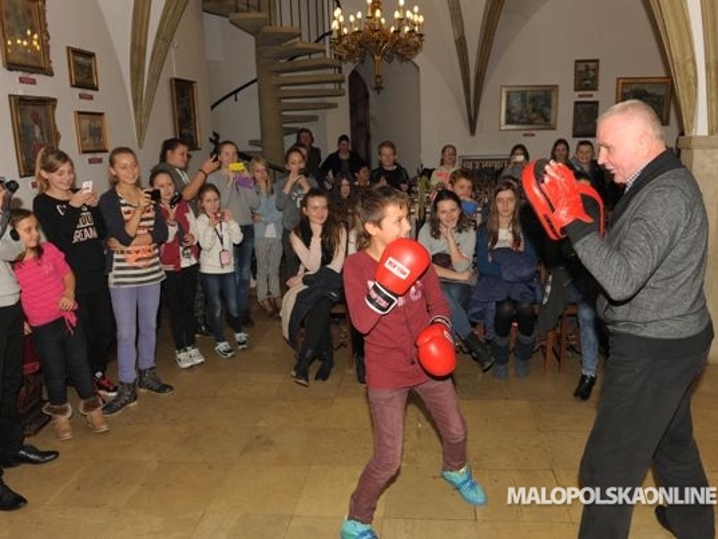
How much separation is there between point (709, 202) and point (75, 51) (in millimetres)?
5732

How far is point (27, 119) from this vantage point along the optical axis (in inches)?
193

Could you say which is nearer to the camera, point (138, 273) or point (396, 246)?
point (396, 246)

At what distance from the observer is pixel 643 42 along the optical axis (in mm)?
10609

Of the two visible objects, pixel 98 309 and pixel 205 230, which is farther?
pixel 205 230

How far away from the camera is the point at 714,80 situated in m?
4.53

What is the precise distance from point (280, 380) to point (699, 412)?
302 centimetres

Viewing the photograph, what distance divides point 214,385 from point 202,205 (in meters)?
1.58

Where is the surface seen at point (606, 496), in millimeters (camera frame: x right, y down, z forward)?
(911, 837, 2183)

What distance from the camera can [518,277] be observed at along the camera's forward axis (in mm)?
4501

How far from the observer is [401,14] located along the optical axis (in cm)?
748

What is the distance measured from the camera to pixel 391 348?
8.46 ft

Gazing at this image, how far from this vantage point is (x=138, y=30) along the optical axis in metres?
6.35

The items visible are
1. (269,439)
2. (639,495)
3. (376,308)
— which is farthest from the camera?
(269,439)

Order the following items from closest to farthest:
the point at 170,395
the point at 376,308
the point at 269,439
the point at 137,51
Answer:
the point at 376,308 → the point at 269,439 → the point at 170,395 → the point at 137,51

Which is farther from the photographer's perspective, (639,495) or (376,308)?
(639,495)

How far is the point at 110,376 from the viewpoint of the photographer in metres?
4.95

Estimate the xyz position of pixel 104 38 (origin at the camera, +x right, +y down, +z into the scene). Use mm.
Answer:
(-2624, -2390, 6210)

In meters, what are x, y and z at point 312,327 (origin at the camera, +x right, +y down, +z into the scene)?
(-0.36, 0.44, 4.60)

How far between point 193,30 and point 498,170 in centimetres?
543

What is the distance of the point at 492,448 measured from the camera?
11.8ft

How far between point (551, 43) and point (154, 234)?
29.6 feet

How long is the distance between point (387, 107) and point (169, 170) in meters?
8.54
